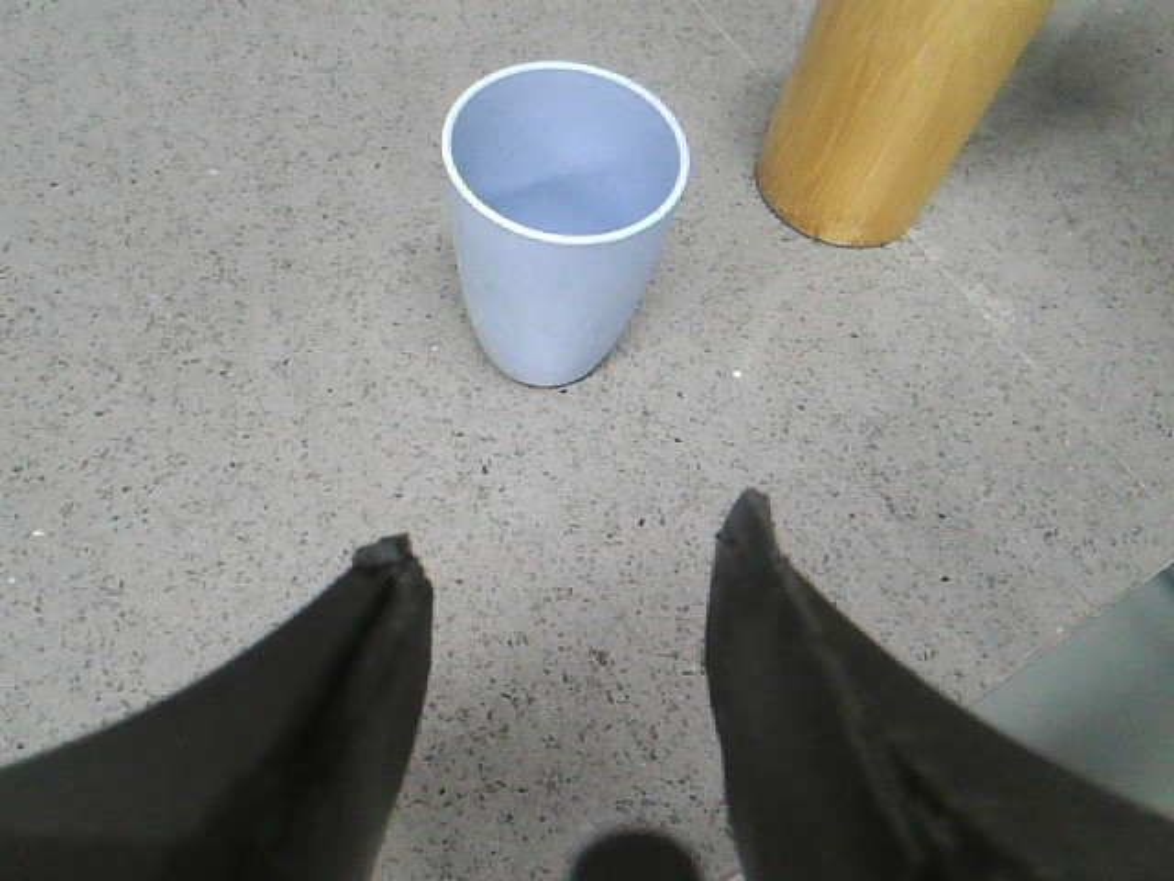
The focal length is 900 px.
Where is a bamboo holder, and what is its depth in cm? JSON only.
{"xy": [894, 78], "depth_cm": 34.2}
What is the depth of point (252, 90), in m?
0.430
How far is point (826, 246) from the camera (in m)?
0.419
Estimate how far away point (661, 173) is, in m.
0.303
